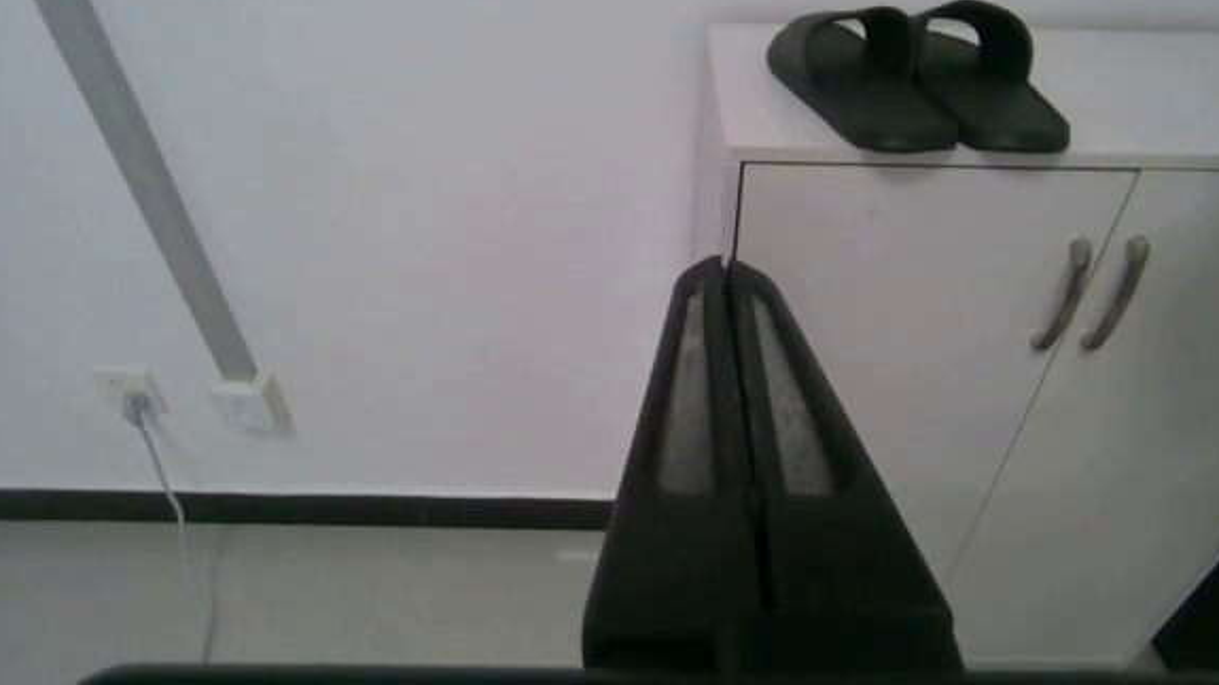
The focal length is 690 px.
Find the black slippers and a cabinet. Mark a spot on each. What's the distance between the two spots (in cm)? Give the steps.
Black slippers: at (921, 77), depth ≈ 39.2 cm
Cabinet: at (904, 325), depth ≈ 41.0 cm
Offset in the image plane ≈ 14.2 cm
Depth offset = 41.0 - 39.2 = 1.8 cm
Distance = √(offset in the image plane² + depth offset²) = √(14.2² + 1.8²) = 14.3 cm
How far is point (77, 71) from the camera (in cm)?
53.5
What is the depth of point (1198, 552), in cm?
56.6
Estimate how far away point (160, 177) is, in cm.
59.4
